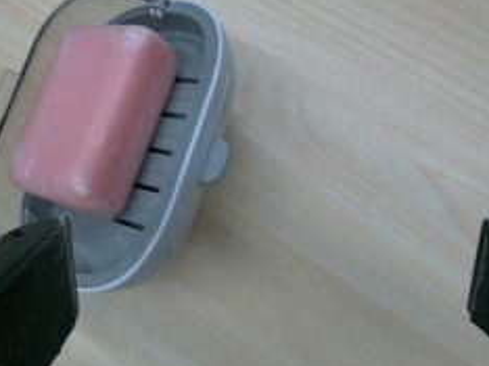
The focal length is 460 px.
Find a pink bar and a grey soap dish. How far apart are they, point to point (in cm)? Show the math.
Pink bar: at (82, 149), depth ≈ 17.3 cm
Grey soap dish: at (136, 249), depth ≈ 17.1 cm
Gap in the image plane ≈ 4.3 cm
Depth gap = 17.3 - 17.1 = 0.2 cm
Distance = sqrt(gap in the image plane^2 + depth gap^2) = sqrt(4.3^2 + 0.2^2) = 4.3 cm
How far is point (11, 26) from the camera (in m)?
0.25
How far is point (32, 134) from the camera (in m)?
0.18
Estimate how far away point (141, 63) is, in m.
0.17
